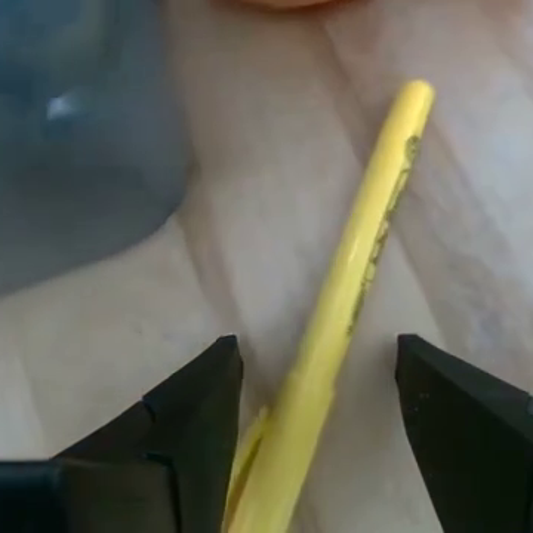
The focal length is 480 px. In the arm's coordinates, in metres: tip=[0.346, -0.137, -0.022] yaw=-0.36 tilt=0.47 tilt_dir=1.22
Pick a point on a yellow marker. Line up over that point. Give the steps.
Yellow marker: pixel (360, 267)
Going straight down, the gripper lands at: (311, 354)
Gap right in the picture ≈ 0.009 m
Gap up in the picture ≈ 0.018 m
Picture right, in the arm's axes = (cos(yaw), sin(yaw)) = (cos(-0.36), sin(-0.36)) = (0.936, -0.352)
Picture up, in the arm's axes = (-sin(yaw), cos(yaw)) = (0.352, 0.936)
Move = gap right · picture right + gap up · picture up = 0.009 · (0.936, -0.352) + 0.018 · (0.352, 0.936) = (0.015, 0.014) m
New position = tip + move = (0.346, -0.137) + (0.015, 0.014) = (0.361, -0.123) m
Distance to move = √(0.015² + 0.014²) = 0.021 m
Lined up to begin with (within 0.02 m)? 0.021 ≥ 0.02, so no
